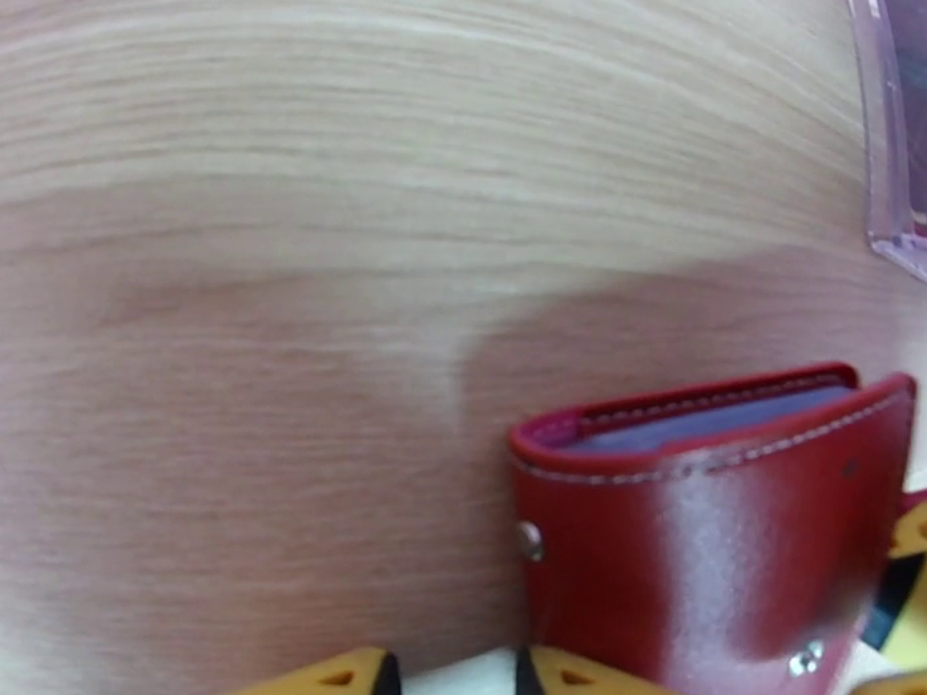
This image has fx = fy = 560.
Q: Would it be a mistake to describe the wallet as being to the left of the silver stud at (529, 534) in this photo?
A: yes
Q: Counting pixel columns from the left edge, does the wallet come before the middle column?
A: no
